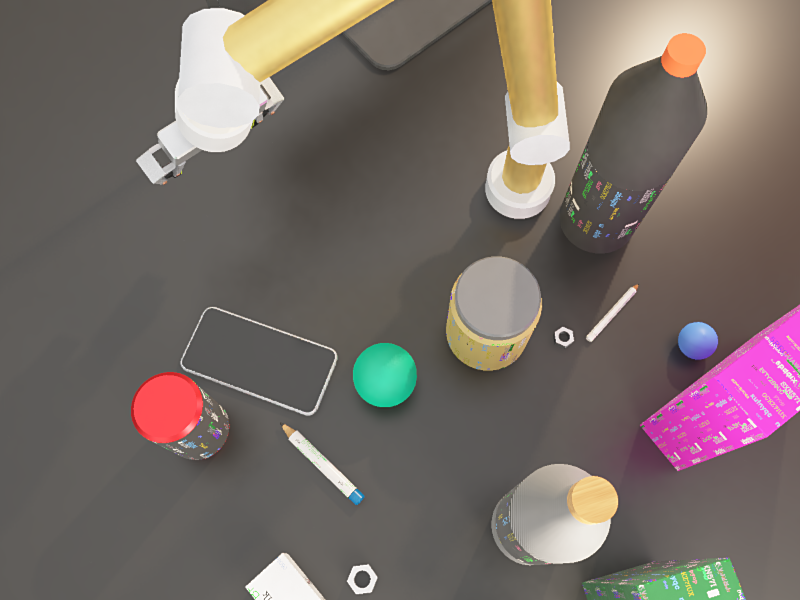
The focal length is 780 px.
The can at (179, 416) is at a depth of 71.4 centimetres.
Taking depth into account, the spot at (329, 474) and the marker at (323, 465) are 1.1 centimetres apart.
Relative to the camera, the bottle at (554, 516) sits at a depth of 57.2 centimetres.
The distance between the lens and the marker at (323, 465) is 80.6 centimetres.
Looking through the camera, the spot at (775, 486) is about 80.6 centimetres away.
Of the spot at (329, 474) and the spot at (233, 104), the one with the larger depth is the spot at (329, 474).
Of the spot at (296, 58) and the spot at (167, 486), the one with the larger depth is the spot at (167, 486).
